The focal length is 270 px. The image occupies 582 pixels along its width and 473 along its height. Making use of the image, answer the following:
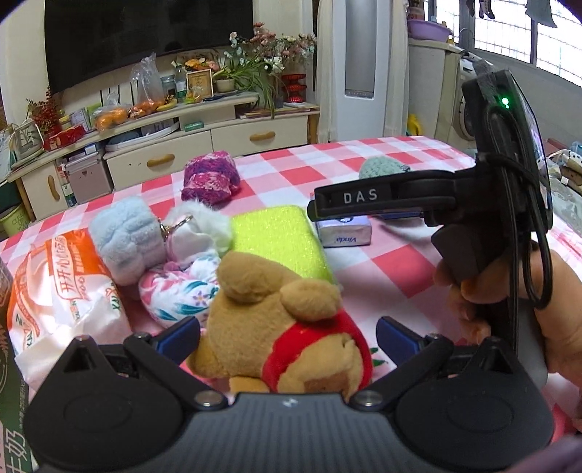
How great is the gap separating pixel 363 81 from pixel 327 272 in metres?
1.362

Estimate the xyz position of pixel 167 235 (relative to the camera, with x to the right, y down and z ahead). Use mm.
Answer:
(-83, -13, 171)

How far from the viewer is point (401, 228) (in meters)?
0.274

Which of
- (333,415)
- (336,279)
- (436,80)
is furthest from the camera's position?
(436,80)

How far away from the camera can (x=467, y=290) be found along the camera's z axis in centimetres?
12.8

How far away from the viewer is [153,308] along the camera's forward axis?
0.162 metres

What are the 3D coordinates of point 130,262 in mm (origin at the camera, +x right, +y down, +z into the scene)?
(-101, 5, 152)

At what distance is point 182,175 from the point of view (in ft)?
1.301

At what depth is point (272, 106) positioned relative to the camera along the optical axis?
1208mm

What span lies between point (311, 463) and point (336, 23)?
1.532 metres

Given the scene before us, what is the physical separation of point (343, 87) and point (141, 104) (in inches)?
39.51

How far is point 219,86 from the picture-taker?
1148 millimetres

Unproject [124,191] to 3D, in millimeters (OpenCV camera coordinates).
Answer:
(-272, -103, 378)

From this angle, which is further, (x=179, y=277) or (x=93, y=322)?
(x=179, y=277)

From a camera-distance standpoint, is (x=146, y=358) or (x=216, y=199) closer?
(x=146, y=358)

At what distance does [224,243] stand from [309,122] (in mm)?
1335

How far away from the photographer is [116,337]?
0.460ft

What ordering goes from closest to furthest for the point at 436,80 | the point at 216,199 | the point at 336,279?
the point at 336,279
the point at 216,199
the point at 436,80

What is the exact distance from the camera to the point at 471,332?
13.9 cm

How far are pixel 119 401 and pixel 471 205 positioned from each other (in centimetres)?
15.9

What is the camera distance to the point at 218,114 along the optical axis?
3.797 feet

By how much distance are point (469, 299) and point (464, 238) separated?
3.5 centimetres

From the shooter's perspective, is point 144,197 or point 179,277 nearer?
point 179,277
